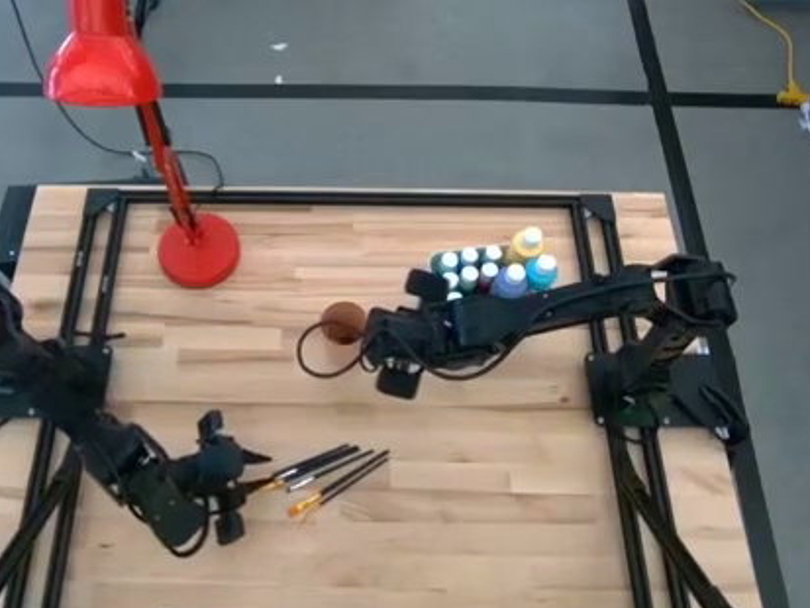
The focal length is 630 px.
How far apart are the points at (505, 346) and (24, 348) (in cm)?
54.0
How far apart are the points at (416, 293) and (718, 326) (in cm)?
37.7
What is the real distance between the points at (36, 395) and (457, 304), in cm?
49.6
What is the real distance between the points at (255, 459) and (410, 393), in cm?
24.7
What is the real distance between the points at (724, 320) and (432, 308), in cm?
32.0
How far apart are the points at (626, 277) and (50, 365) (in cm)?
75.7
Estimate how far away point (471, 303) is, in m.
0.76
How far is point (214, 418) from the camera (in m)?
0.89
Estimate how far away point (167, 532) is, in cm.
73.8
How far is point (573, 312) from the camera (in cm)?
69.0
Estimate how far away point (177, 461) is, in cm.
83.6
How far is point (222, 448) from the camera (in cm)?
81.1
